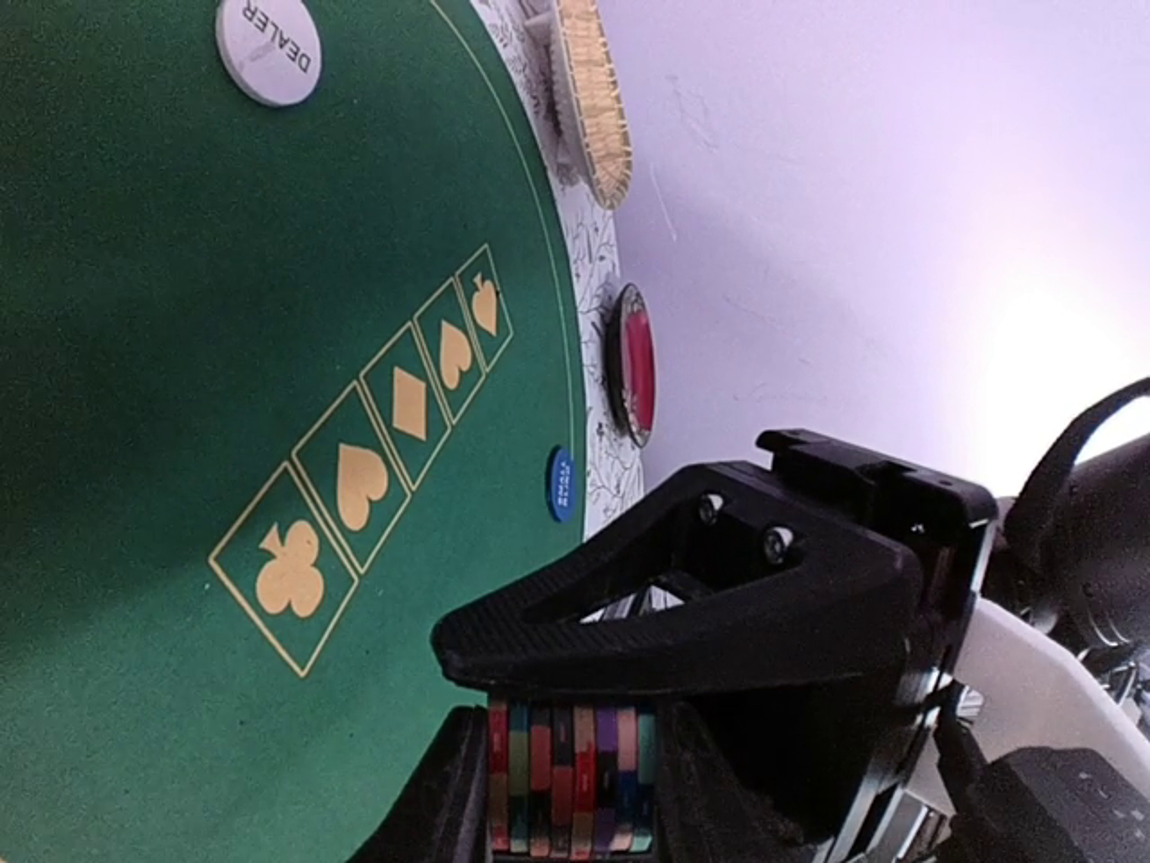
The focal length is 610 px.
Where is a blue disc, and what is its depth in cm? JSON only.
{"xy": [561, 466], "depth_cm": 40.2}
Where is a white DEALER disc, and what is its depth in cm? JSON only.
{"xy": [265, 36], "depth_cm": 15.2}
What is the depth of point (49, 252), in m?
0.097
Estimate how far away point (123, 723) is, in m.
0.107
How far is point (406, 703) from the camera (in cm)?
22.3
